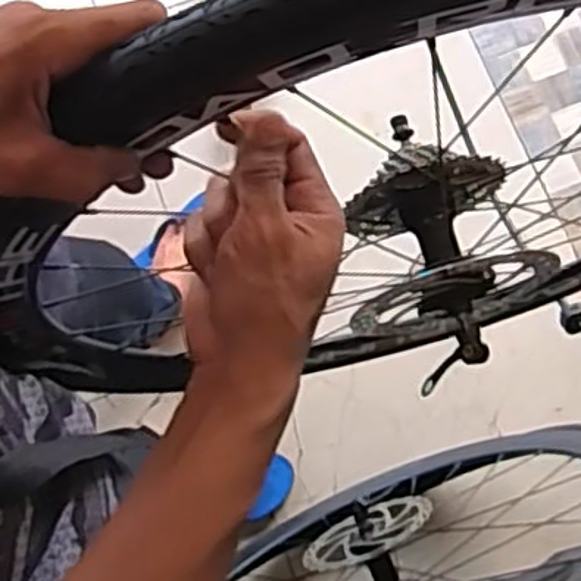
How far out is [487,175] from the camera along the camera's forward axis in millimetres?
628

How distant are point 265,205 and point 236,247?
0.025 m

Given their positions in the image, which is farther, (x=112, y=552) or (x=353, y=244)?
(x=353, y=244)

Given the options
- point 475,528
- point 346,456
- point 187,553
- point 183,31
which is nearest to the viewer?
point 183,31

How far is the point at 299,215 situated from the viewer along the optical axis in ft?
1.444

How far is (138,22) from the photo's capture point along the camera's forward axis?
361mm

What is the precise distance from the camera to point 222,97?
0.384 metres

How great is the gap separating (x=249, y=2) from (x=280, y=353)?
17.0 cm

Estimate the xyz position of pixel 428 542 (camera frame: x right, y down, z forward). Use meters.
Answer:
(0.158, 0.279, 1.018)

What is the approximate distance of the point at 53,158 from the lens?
0.367 meters

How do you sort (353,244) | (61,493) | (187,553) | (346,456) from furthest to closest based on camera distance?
(346,456), (353,244), (61,493), (187,553)

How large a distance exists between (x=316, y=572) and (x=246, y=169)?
2.340 ft

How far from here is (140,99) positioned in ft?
1.211

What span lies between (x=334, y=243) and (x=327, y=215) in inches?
0.61

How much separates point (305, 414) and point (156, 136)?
100.9 cm

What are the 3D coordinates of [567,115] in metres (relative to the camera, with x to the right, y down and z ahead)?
(0.480, -0.302, 1.452)

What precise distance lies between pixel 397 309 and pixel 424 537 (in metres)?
0.473

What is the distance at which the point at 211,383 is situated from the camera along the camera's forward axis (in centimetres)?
43.8

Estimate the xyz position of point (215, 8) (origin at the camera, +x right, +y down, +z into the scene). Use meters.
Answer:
(-0.030, -0.112, 0.340)

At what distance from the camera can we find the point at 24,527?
494mm

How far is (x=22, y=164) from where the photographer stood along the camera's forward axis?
362 mm

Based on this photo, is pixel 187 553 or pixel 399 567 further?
pixel 399 567
